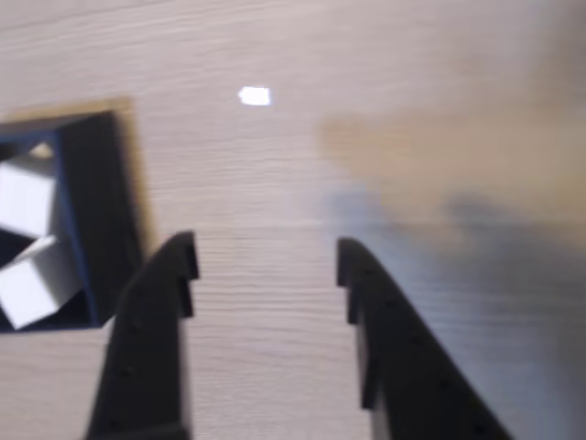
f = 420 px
Of pixel <439, 396> and pixel <190, 92>, the one nearer the lens is pixel <439, 396>.
The depth of the box near <96, 183> is 0.189 m.
The segment joining the box near <96, 183> and pixel <439, 396> has a length of 0.178 m.
